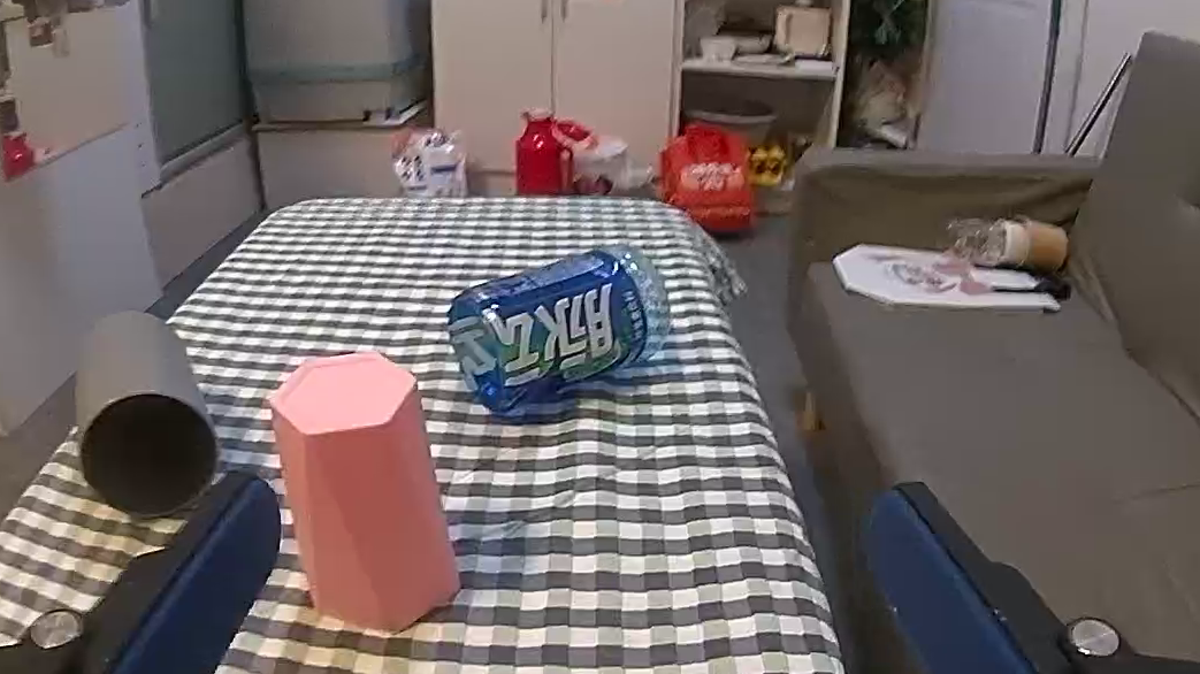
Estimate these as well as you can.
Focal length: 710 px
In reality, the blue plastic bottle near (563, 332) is 2.7 inches wide.
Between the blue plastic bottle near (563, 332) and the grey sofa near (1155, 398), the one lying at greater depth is the grey sofa.
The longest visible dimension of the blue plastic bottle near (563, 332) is 4.8 inches.
